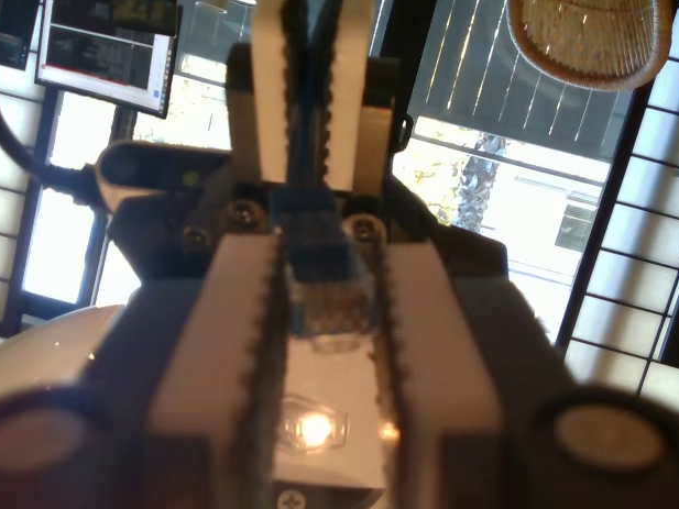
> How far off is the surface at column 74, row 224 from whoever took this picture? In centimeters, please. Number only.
298
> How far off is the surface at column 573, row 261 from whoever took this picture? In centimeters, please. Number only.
277
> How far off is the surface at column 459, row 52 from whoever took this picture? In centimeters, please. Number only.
274
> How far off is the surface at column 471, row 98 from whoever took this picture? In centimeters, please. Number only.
277
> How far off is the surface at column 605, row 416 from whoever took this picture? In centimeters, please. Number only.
7
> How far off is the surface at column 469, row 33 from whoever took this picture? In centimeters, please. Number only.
271
